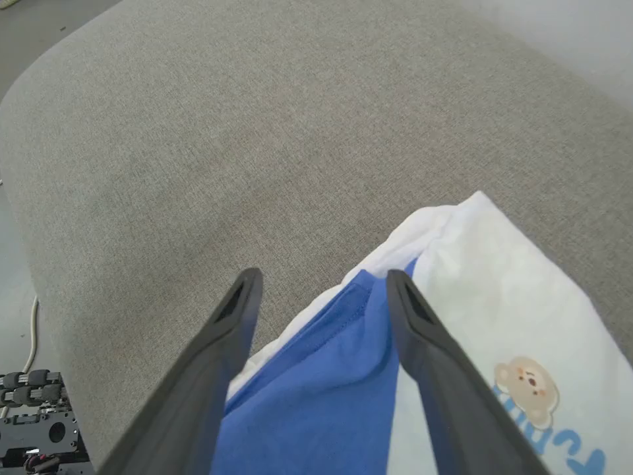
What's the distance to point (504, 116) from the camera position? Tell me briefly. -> Maybe 23.7cm.
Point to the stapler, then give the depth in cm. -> I can't find the stapler in this picture.
